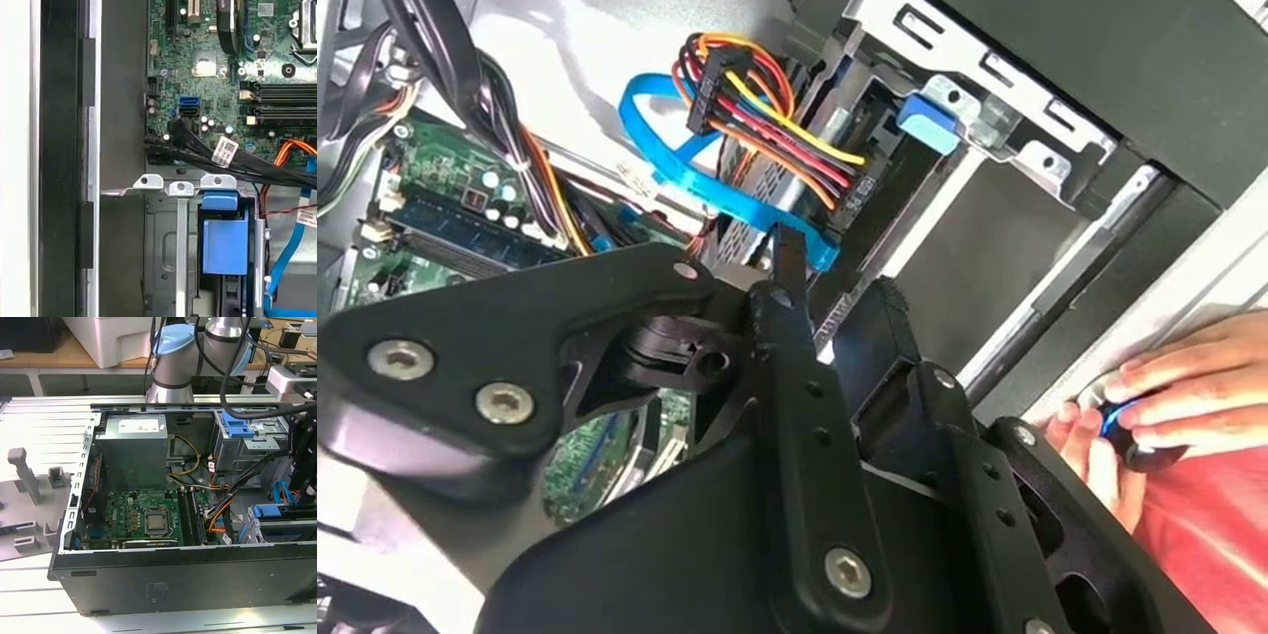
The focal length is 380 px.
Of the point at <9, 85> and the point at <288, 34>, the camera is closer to the point at <288, 34>.
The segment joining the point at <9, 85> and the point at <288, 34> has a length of 0.27 meters.
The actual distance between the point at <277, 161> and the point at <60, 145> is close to 0.16 meters.
